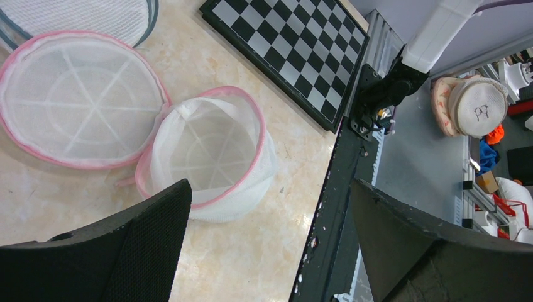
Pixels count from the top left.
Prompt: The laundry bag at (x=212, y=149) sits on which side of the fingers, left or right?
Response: left

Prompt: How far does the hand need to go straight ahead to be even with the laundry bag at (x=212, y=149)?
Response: about 17.2 cm

